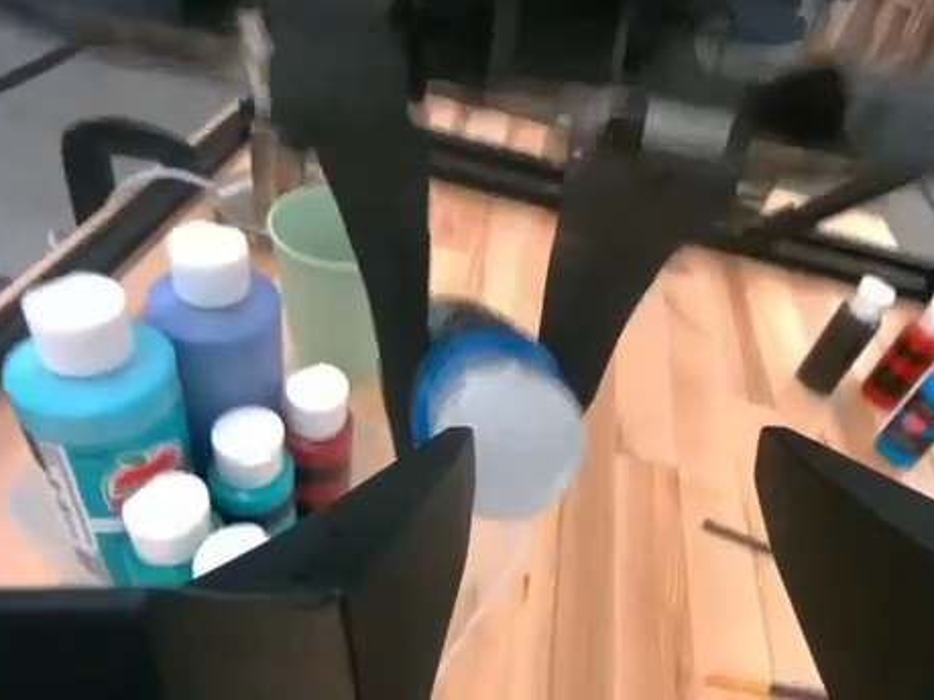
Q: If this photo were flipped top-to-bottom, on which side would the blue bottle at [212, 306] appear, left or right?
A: Left.
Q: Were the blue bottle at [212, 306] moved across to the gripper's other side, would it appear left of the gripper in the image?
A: No.
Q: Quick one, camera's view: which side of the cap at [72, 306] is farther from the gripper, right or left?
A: Left.
